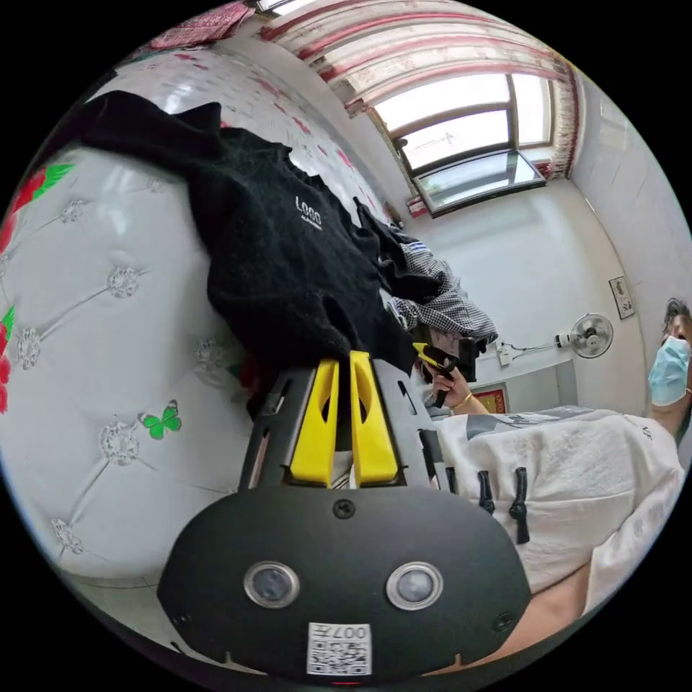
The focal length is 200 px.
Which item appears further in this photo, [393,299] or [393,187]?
[393,187]

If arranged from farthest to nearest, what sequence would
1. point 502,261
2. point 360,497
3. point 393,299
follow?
point 502,261 > point 393,299 > point 360,497

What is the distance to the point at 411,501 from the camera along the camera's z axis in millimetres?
48

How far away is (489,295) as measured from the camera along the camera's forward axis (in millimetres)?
1743

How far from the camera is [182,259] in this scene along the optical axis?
0.523ft

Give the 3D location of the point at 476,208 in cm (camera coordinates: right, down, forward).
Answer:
(144.8, -162.3, 169.4)

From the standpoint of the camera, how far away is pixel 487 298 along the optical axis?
5.757 ft

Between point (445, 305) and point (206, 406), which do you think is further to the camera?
point (445, 305)

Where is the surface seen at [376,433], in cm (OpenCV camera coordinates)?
(1.0, 3.2, 7.4)

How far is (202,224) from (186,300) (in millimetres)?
103

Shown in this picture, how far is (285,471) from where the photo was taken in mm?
60

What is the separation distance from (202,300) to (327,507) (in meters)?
0.221

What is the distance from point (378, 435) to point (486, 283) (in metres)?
2.311

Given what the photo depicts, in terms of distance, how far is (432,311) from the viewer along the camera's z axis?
82.3cm

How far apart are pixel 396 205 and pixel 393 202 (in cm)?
7.3

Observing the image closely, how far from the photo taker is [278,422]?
0.075 meters

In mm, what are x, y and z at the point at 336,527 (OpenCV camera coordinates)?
(-3, 47, 42)

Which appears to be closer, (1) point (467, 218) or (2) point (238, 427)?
(2) point (238, 427)

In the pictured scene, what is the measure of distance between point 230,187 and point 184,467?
0.286 metres

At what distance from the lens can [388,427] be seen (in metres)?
0.077

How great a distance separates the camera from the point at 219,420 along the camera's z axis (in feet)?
0.534

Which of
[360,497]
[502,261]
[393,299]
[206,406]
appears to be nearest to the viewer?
[360,497]

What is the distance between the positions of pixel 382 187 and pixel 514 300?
1.790 metres
